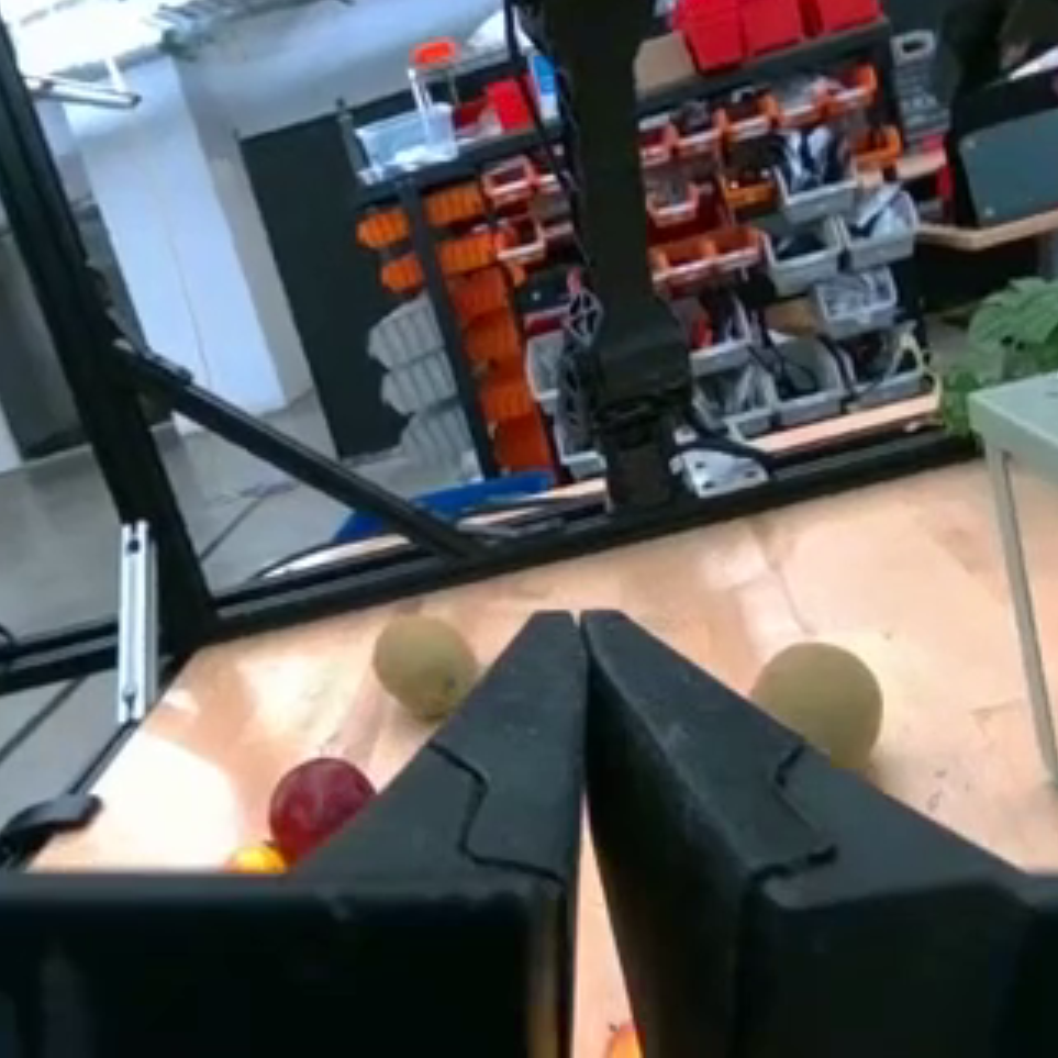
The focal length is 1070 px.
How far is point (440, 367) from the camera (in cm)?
297.8
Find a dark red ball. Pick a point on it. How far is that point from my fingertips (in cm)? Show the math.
Where the fingertips would meet: pixel (572, 657), depth ~ 10.9 cm
Dark red ball: pixel (318, 795), depth ~ 45.6 cm
Forward = object depth - fingertip depth = 45.6 - 10.9 = 34.7 cm
Right of the fingertips ~ -7.5 cm
Down from the fingertips ~ 11.8 cm
Straight-line distance = sqrt(forward**2 + right**2 + down**2) = sqrt(34.7**2 + (-7.5)**2 + 11.8**2) = 37.4 cm
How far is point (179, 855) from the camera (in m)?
0.52
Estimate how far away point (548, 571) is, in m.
0.76
